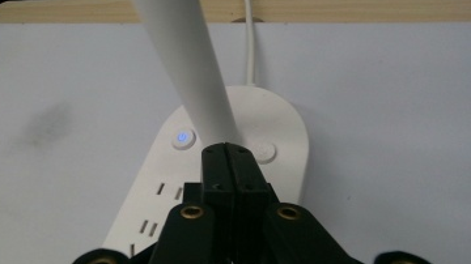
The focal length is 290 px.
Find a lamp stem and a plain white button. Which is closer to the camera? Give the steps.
Lamp stem: at (185, 55), depth ≈ 10.5 cm
Plain white button: at (264, 150), depth ≈ 16.3 cm
Comparison: 10.5 < 16.3
Closer to the camera: lamp stem
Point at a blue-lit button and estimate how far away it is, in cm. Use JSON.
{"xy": [183, 137], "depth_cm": 18.4}
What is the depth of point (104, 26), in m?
0.353
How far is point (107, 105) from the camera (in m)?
0.271
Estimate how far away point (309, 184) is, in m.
0.176
